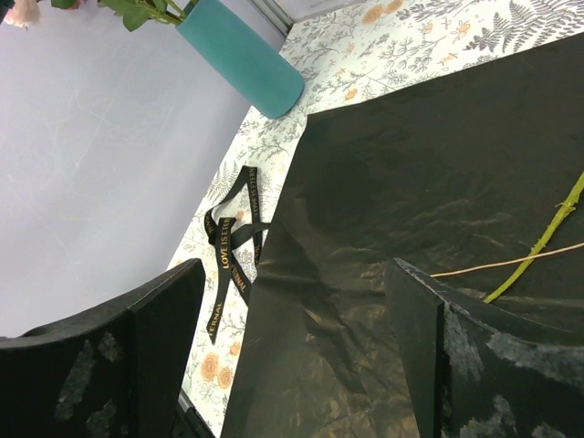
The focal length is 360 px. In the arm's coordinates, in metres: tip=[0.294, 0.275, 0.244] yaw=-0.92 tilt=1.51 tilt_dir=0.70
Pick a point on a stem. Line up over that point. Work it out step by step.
Stem: pixel (567, 209)
Going straight down, the gripper lands at: (477, 367)
Gap right in the image ~ 0.103 m
Gap up in the image ~ 0.101 m
Image right, in the arm's axes = (cos(yaw), sin(yaw)) = (cos(-0.92), sin(-0.92)) = (0.606, -0.796)
Image up, in the arm's axes = (-sin(yaw), cos(yaw)) = (0.796, 0.606)
Move = gap right * image right + gap up * image up = 0.103 * (0.606, -0.796) + 0.101 * (0.796, 0.606) = (0.143, -0.021) m
Goal = tip + move = (0.294, 0.275) + (0.143, -0.021) = (0.437, 0.254) m
Length of the move = sqrt(0.143**2 + (-0.021)**2) = 0.145 m
Lined up to begin with (within 0.02 m)? 0.145 >= 0.02, so no
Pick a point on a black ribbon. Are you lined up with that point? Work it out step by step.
Black ribbon: pixel (225, 241)
Going straight down, the gripper lands at: (477, 367)
Gap right in the image ~ -0.309 m
Gap up in the image ~ 0.236 m
Image right, in the arm's axes = (cos(yaw), sin(yaw)) = (cos(-0.92), sin(-0.92)) = (0.606, -0.796)
Image up, in the arm's axes = (-sin(yaw), cos(yaw)) = (0.796, 0.606)
Move = gap right * image right + gap up * image up = -0.309 * (0.606, -0.796) + 0.236 * (0.796, 0.606) = (0.001, 0.389) m
Goal = tip + move = (0.294, 0.275) + (0.001, 0.389) = (0.295, 0.664) m
Length of the move = sqrt(0.001**2 + 0.389**2) = 0.389 m
Lined up (within 0.02 m)? 0.389 >= 0.02, so no
